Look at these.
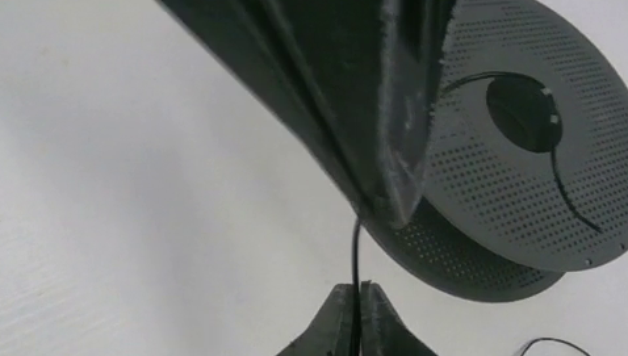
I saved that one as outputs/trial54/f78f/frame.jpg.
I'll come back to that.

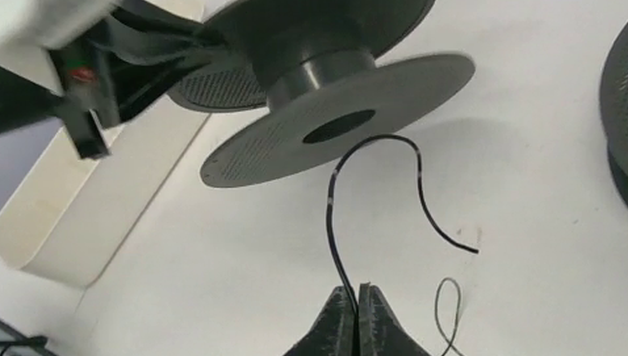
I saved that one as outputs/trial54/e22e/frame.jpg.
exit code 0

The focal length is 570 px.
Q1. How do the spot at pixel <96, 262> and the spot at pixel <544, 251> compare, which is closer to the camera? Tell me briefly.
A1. Going with the spot at pixel <544, 251>.

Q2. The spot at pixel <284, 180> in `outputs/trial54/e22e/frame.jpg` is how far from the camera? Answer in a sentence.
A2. The camera is 55.1 cm from the spot at pixel <284, 180> in `outputs/trial54/e22e/frame.jpg`.

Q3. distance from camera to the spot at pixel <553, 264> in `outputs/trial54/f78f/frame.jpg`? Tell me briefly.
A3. 28.5 cm or so.

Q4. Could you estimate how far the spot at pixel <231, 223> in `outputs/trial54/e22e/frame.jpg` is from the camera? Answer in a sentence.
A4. I'd say 56.2 cm.

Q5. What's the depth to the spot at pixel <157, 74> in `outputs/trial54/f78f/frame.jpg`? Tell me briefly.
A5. 34.0 cm.

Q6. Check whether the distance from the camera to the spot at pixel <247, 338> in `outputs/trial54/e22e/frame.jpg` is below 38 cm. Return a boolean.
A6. false

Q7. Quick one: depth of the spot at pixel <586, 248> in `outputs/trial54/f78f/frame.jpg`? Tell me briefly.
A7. 29.7 cm from the camera.

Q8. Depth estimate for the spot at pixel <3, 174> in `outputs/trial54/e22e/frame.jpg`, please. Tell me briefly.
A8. Around 82.2 cm.

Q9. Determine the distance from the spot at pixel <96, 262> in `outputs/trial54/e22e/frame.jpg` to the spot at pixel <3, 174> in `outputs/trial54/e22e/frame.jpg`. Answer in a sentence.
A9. I'd say 30.5 cm.

